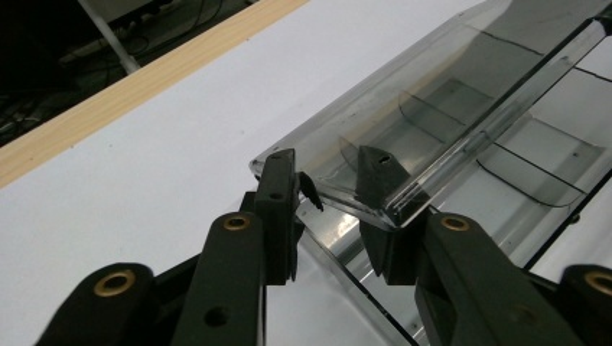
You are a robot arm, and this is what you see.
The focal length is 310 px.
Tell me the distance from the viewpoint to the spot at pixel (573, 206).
Approximately 7.2 in.
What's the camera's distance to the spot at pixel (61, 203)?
Approximately 9.6 in.
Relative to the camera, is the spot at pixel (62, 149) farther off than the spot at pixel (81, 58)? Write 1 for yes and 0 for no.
0
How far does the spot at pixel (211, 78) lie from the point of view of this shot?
Approximately 12.1 in.
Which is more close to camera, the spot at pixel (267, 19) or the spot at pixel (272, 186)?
The spot at pixel (272, 186).
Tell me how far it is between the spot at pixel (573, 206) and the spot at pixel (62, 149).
Approximately 16.7 in.
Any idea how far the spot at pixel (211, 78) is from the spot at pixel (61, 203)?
Approximately 6.5 in.
